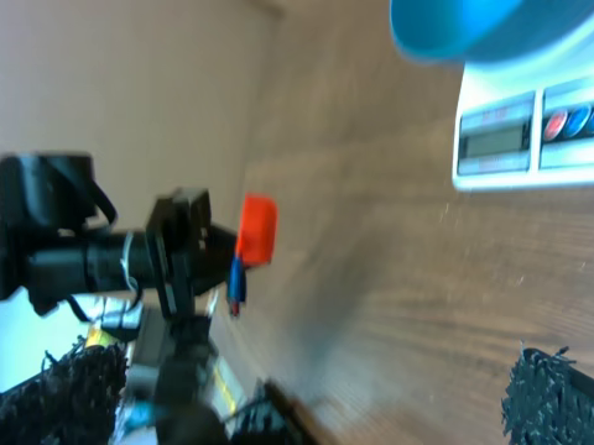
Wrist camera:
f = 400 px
(1) If I wanted my jaws lined up with the scale at (569, 111), how far would I slide sideways? A rough figure will do.
Solution: Right 16 centimeters.
(2) Depth to the scale at (569, 111), please. A rough figure will do.
Solution: 25 centimeters.
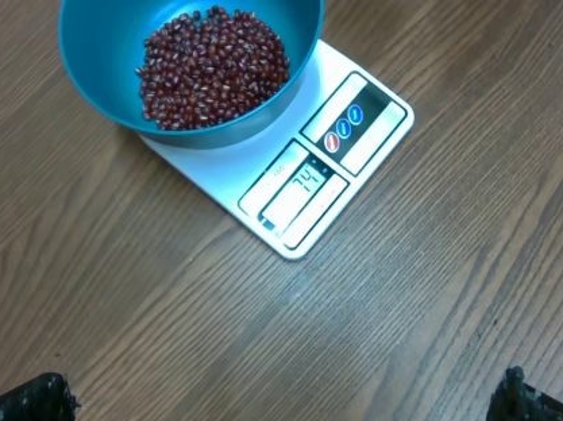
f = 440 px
(3) If I wanted my jaws lined up with the blue bowl at (105, 26), how far would I slide sideways? A rough figure will do.
Solution: Left 13 centimeters.
(4) Depth to the blue bowl at (105, 26), please. A rough figure will do.
Solution: 31 centimeters.
